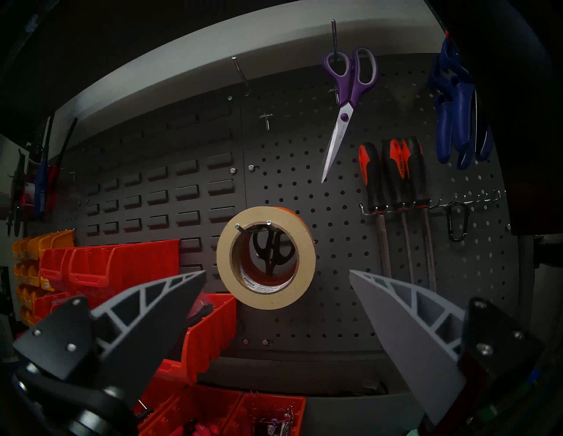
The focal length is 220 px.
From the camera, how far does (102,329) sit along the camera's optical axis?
54 millimetres

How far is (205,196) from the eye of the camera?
15.65 inches

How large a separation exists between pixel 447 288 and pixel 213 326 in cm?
34.6

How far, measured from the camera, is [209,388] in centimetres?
33.0

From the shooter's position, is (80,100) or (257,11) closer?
(257,11)

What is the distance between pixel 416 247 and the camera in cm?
30.6

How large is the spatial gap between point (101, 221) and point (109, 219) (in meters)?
0.031

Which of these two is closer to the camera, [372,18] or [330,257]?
[330,257]

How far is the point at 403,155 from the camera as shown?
301 mm

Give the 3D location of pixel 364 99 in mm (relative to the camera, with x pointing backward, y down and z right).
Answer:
(-345, -200, 149)

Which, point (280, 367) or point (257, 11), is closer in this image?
point (280, 367)

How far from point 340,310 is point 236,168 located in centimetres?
30.0

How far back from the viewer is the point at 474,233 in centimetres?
28.7

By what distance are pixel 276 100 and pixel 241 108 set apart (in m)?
0.068

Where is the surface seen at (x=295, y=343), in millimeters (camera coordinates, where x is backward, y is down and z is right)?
(-337, 209, 29)

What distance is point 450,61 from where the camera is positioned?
21.5 cm

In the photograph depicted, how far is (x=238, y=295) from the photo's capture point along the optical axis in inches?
9.48

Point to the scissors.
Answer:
(271, 250)
